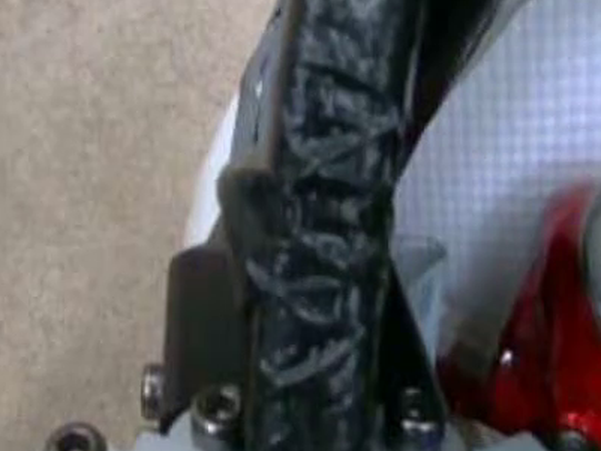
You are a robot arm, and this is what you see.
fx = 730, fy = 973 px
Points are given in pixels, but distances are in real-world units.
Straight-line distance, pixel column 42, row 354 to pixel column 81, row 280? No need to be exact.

About 5 cm apart.

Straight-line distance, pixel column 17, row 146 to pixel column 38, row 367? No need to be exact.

About 12 cm apart.

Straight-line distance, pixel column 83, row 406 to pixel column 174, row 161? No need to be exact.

About 17 cm apart.

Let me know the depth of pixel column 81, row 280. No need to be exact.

Looks like 49 cm.

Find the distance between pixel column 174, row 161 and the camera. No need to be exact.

Close to 56 cm.

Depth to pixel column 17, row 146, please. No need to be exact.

Depth: 49 cm.

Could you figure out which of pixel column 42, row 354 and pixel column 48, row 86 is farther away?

Pixel column 48, row 86 is the more distant one.

